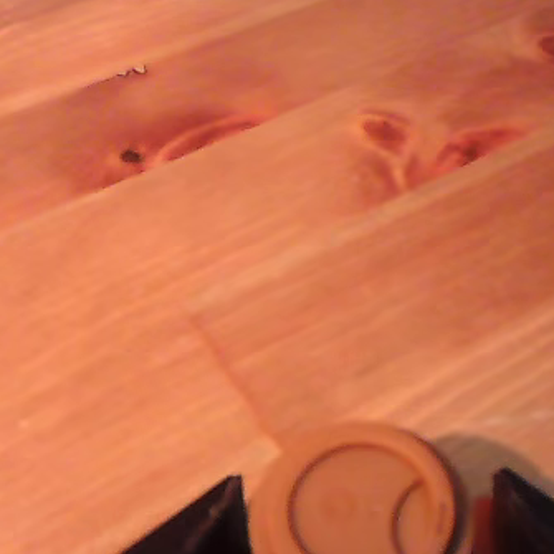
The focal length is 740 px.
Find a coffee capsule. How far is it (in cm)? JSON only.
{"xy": [362, 528], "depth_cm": 10.2}
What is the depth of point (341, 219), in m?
0.18
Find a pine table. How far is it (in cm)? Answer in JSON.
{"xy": [298, 177], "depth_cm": 19.3}
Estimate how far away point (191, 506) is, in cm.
11.5
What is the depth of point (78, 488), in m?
0.14
